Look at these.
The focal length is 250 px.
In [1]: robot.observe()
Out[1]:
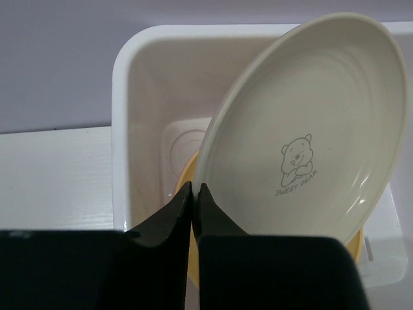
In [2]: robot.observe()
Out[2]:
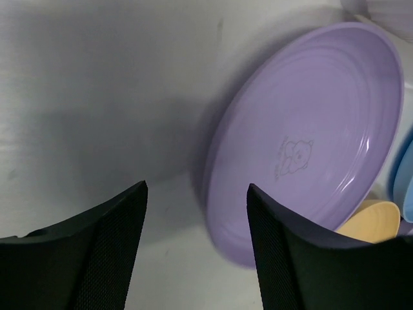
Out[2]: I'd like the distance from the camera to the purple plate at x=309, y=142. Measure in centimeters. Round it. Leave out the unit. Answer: 20
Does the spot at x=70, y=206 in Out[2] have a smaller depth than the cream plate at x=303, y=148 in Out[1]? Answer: Yes.
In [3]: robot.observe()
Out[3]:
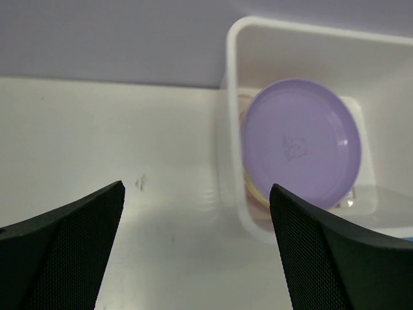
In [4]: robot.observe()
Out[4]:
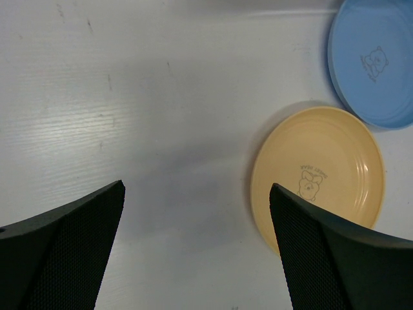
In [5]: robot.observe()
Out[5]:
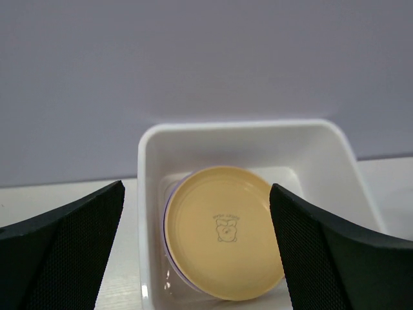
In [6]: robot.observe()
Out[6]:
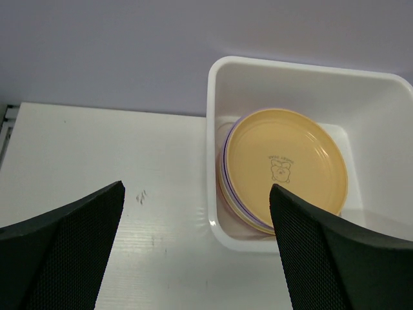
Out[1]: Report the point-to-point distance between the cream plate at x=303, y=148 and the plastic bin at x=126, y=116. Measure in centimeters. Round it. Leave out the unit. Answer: 13
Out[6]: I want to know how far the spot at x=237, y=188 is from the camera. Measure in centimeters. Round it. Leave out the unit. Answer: 36
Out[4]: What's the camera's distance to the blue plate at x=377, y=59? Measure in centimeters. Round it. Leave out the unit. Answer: 35
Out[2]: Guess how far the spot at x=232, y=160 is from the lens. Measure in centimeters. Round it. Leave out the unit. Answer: 18
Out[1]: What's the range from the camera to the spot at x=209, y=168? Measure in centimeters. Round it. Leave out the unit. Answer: 15
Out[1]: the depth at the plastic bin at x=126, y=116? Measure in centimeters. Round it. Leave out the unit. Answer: 18
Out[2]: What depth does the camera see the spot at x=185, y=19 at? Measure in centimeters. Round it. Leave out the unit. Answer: 13
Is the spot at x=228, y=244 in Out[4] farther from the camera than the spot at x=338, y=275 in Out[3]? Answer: Yes.
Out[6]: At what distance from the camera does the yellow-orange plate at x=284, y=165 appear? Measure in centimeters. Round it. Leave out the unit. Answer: 41
